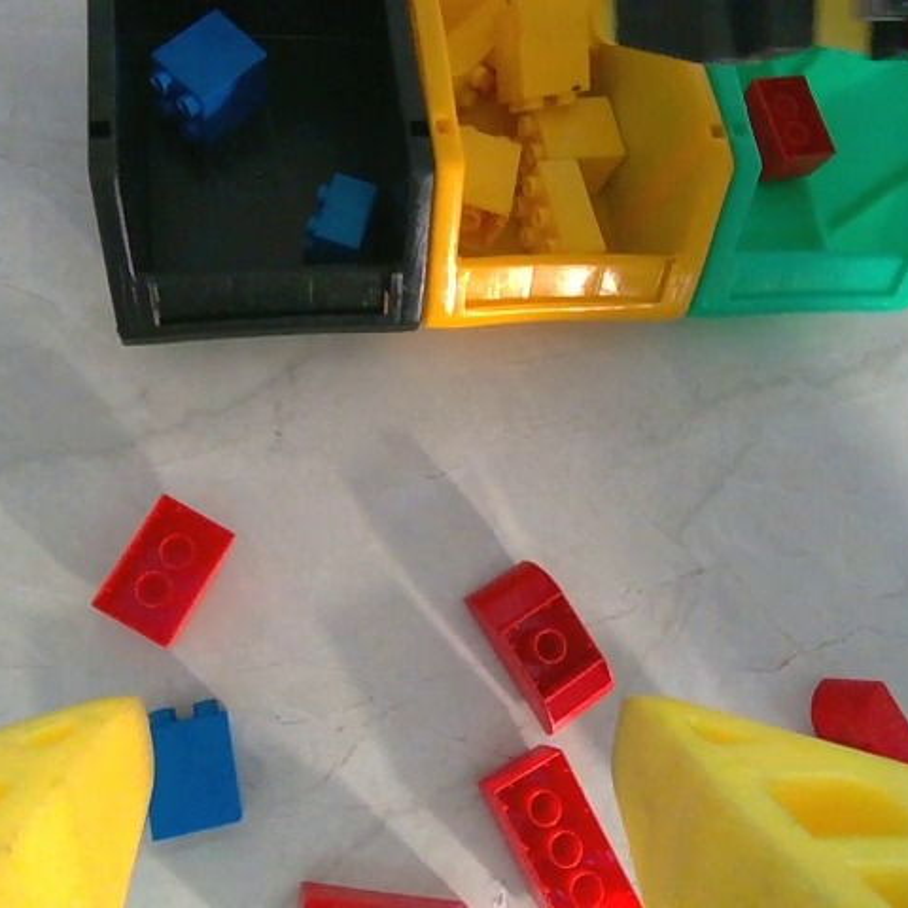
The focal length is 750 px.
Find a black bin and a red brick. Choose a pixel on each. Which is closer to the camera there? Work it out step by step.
Black bin: pixel (265, 305), depth ~ 29.2 cm
Red brick: pixel (789, 127), depth ~ 37.7 cm
Comparison: 29.2 < 37.7
Closer to the camera: black bin
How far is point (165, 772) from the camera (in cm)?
26.2
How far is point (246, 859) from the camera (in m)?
0.273
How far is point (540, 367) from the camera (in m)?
0.343
